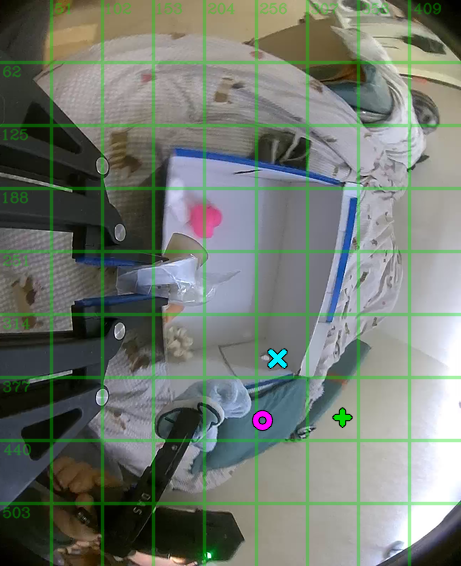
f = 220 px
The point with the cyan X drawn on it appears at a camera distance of forty-one centimetres.
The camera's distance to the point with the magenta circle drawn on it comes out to sixty-six centimetres.
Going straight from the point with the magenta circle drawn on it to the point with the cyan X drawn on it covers forty-three centimetres.
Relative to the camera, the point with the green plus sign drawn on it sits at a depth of one hundred centimetres.
